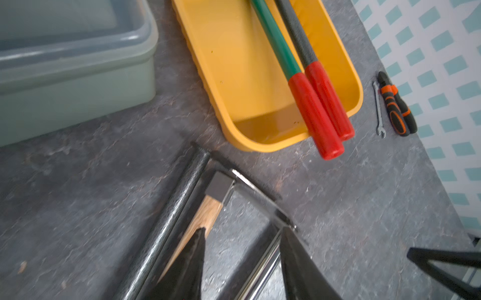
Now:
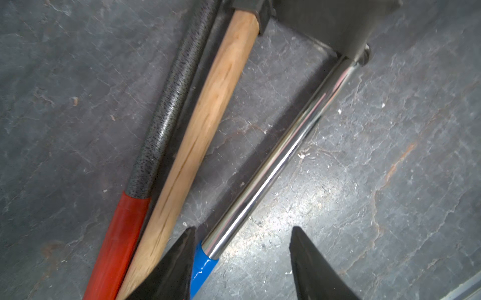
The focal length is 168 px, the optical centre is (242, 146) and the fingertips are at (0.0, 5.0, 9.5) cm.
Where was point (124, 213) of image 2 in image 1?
out of view
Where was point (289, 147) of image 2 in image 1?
out of view
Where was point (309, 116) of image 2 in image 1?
[261, 273]
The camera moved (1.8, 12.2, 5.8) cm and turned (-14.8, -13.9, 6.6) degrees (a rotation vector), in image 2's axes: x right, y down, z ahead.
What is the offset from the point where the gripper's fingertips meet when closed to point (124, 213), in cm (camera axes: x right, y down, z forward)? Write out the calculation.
Same point in image 1: out of view, so can't triangulate
Depth by eye ≈ 14.8 cm
Right of the camera ≈ -10.4 cm
Down from the camera ≈ 5.6 cm
From the fingertips = (right, down, depth) − fingertips = (-10.4, 5.6, 14.8) − (0.0, 5.0, 9.5) = (-10.4, 0.6, 5.3) cm
Between the fingers? no
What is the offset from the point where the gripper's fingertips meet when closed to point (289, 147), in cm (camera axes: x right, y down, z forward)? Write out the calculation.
Same point in image 1: out of view, so can't triangulate
Depth by eye ≈ 16.4 cm
Right of the camera = (x − centre x) × depth ÷ focal length = (289 − 242) × 16.4 ÷ 168 = 4.6 cm
Down from the camera = (y − centre y) × depth ÷ focal length = (147 − 146) × 16.4 ÷ 168 = 0.1 cm
From the fingertips = (right, down, depth) − fingertips = (4.6, 0.1, 16.4) − (0.0, 5.0, 9.5) = (4.6, -4.9, 6.9) cm
Between the fingers? no
